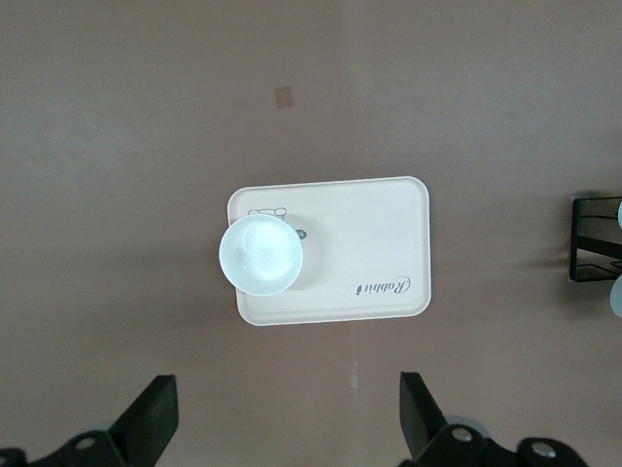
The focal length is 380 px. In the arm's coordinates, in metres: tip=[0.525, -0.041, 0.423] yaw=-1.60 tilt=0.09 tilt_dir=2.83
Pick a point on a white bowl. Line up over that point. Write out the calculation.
White bowl: at (259, 253)
Going straight down, the gripper lands at: (314, 228)
Error right in the image ≈ -0.084 m
Error up in the image ≈ -0.034 m
Image right, in the arm's axes = (cos(yaw), sin(yaw)) = (cos(-1.60), sin(-1.60)) = (-0.029, -1.000)
Image up, in the arm's axes = (-sin(yaw), cos(yaw)) = (1.000, -0.029)
Move = error right · image right + error up · image up = -0.084 · (-0.029, -1.000) + (-0.034) · (1.000, -0.029) = (-0.032, 0.085) m
Target = tip + move = (0.525, -0.041) + (-0.032, 0.085) = (0.493, 0.044) m
Length of the move = √((-0.032)² + 0.085²) = 0.091 m
Lined up before moving (within 0.02 m)? 0.091 ≥ 0.02, so no
